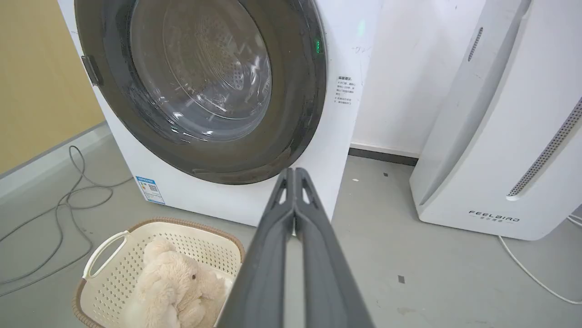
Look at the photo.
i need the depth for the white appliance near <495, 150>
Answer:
52.7 cm
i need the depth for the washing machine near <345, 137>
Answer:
43.1 cm
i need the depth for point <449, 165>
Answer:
63.2 cm
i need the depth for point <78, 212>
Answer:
74.1 cm
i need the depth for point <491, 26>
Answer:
48.0 cm
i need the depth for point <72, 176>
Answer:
88.0 cm
